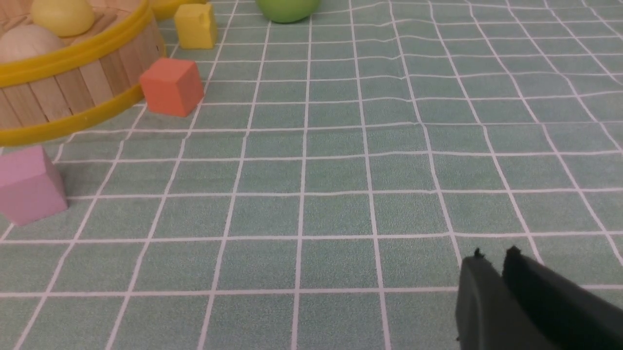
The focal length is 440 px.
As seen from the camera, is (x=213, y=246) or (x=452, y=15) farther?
(x=452, y=15)

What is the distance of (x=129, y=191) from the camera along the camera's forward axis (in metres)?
0.320

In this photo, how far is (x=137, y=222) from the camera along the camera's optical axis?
11.68 inches

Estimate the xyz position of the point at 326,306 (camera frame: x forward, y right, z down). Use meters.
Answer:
(0.242, 0.003, 0.068)

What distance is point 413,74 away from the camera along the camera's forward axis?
1.286 feet

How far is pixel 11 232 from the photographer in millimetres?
293

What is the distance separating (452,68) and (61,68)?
317 millimetres

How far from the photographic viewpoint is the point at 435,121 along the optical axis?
1.119 ft

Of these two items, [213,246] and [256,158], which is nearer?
[213,246]

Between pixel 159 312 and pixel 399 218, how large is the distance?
0.496 feet

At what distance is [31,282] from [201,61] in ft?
0.919

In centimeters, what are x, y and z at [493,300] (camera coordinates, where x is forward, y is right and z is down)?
(8.9, 3.5, 2.4)

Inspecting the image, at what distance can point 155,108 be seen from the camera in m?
0.385

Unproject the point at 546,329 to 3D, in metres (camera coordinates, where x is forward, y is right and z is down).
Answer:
(0.083, 0.042, 0.028)

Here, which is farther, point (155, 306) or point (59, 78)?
point (59, 78)

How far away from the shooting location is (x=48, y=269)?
0.885 feet

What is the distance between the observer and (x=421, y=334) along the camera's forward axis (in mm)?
223

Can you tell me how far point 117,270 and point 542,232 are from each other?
25.4 centimetres

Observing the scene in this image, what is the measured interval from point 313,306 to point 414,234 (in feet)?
0.246

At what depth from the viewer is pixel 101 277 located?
0.866ft

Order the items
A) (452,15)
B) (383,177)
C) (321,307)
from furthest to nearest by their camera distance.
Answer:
(452,15), (383,177), (321,307)

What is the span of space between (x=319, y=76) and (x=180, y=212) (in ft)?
0.628

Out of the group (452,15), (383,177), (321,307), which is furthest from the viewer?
(452,15)
